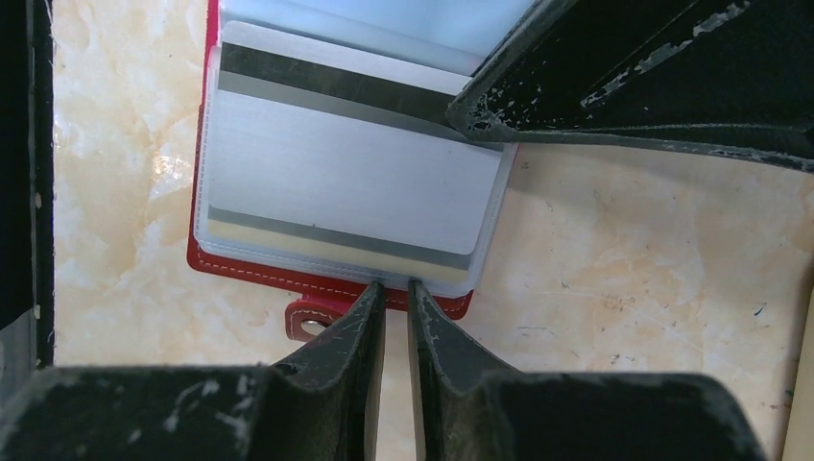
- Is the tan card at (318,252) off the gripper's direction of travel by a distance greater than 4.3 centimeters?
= Nope
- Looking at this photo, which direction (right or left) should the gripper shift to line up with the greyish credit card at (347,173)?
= left
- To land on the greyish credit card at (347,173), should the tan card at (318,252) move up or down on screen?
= up
